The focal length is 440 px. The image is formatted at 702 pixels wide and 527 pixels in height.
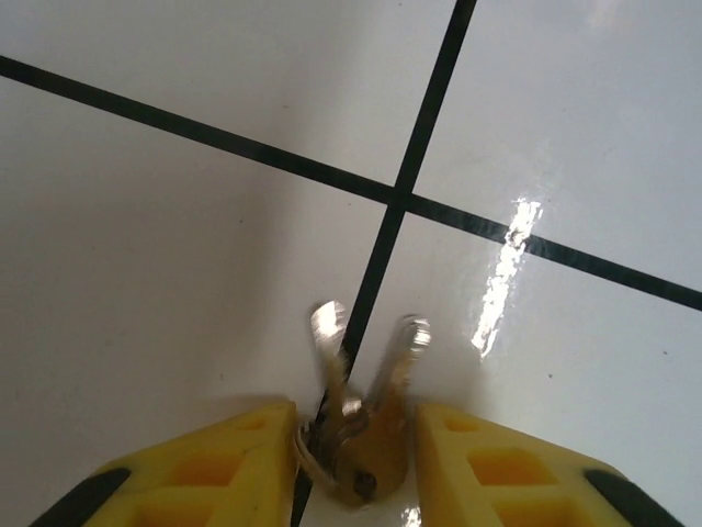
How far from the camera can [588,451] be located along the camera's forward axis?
0.09 meters

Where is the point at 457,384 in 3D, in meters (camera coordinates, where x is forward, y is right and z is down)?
(0.093, 0.023, 0.025)

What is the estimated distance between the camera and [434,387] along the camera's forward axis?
0.304 ft

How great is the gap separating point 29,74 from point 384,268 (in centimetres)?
8.3

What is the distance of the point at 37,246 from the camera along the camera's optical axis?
9.0cm

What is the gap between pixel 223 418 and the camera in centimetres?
9.3

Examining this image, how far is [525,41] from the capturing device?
3.46 inches

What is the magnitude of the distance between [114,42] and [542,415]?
0.389 ft

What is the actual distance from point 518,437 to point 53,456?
3.78 inches

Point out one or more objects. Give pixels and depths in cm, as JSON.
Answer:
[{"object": "key", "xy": [362, 423], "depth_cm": 9.2}]

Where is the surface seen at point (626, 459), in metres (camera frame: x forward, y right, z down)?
(0.094, 0.061, 0.042)

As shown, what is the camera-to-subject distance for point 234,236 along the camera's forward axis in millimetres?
90

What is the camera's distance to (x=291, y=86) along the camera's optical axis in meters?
0.09

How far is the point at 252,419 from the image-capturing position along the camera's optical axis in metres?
0.08

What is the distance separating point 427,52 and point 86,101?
0.07 m
